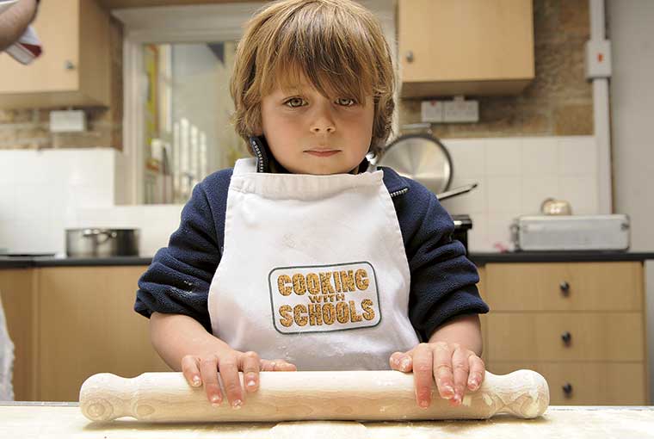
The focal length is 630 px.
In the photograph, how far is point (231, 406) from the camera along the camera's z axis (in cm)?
52

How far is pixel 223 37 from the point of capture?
3203 millimetres

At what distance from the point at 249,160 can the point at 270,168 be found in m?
0.05

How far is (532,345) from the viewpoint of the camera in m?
2.24

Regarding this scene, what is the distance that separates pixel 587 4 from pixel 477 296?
2534 millimetres

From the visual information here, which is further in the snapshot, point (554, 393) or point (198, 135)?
point (198, 135)

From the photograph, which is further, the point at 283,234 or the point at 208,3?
the point at 208,3

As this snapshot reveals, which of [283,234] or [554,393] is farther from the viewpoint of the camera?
[554,393]

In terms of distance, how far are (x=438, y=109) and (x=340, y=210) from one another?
2.16 m

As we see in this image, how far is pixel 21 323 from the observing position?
2.40 metres

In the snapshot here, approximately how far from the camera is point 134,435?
0.48 metres

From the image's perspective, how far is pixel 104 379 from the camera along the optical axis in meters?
0.54

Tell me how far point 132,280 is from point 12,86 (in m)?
1.05

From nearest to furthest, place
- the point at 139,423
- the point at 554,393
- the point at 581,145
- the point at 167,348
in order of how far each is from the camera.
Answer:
the point at 139,423 → the point at 167,348 → the point at 554,393 → the point at 581,145

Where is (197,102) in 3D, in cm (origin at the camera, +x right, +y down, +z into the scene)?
(-66, -59, 322)

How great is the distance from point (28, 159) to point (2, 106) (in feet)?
0.89

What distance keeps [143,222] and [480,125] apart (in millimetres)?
1625

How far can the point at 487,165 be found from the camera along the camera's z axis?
288cm

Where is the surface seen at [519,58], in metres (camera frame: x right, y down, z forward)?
(0.78, -0.65, 2.58)

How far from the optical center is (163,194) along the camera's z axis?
3.20 meters

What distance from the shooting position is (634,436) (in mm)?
446

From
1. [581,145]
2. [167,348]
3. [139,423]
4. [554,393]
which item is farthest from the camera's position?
[581,145]

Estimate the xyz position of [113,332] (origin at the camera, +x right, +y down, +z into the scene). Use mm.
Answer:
(-822, 435, 2439)
